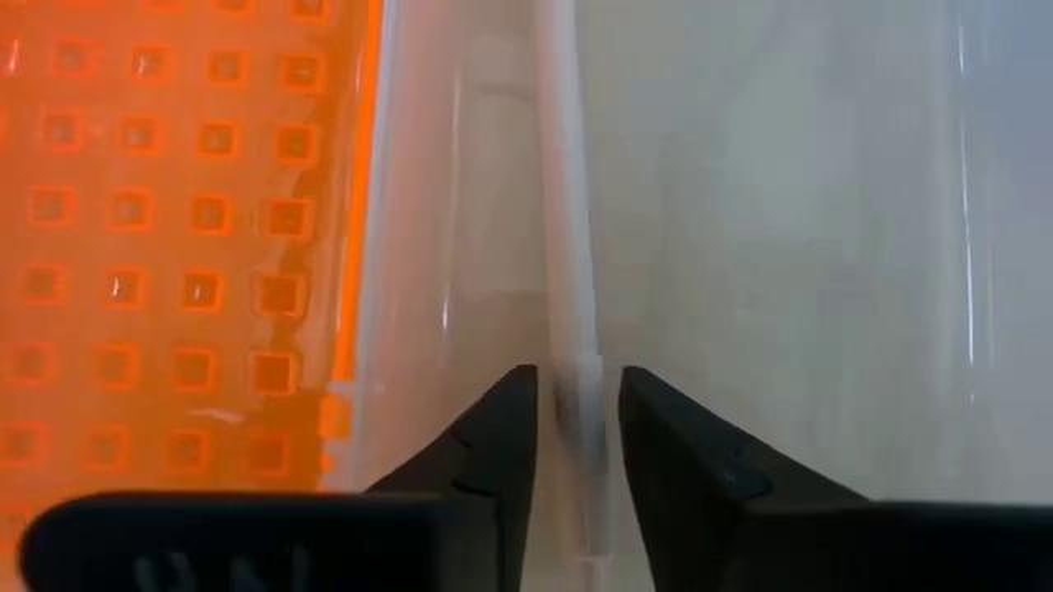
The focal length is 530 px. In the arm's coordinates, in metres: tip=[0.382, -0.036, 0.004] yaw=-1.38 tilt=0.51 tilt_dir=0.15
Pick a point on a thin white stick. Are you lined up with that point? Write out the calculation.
Thin white stick: pixel (575, 403)
Spot straight below the gripper: (577, 394)
Offset right in the picture ≈ 0.000 m
Offset up in the picture ≈ -0.002 m
Picture right, in the arm's axes = (cos(yaw), sin(yaw)) = (cos(-1.38), sin(-1.38)) = (0.190, -0.982)
Picture up, in the arm's axes = (-sin(yaw), cos(yaw)) = (0.982, 0.190)
Move = offset right × picture right + offset up × picture up = 0.000 × (0.190, -0.982) + (-0.002) × (0.982, 0.190) = (-0.002, 0.000) m
Target = tip + move = (0.382, -0.036) + (-0.002, 0.000) = (0.380, -0.036) m
Distance to move = √((-0.002)² + 0.000²) = 0.002 m
Lined up (within 0.02 m)? 0.002 < 0.02, so yes
